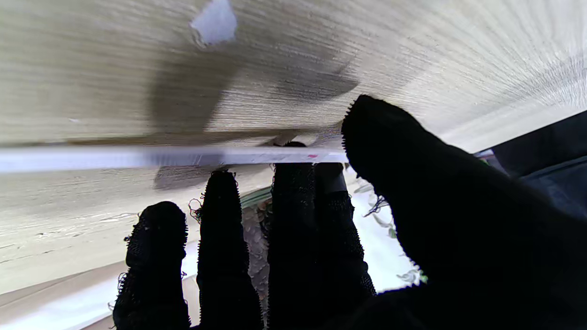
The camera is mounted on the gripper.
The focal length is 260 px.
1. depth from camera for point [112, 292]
16.6 in
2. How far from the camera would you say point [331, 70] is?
3.1 in
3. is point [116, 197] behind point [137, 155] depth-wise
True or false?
true
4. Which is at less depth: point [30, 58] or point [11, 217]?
point [30, 58]
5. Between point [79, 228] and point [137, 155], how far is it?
4.7 in
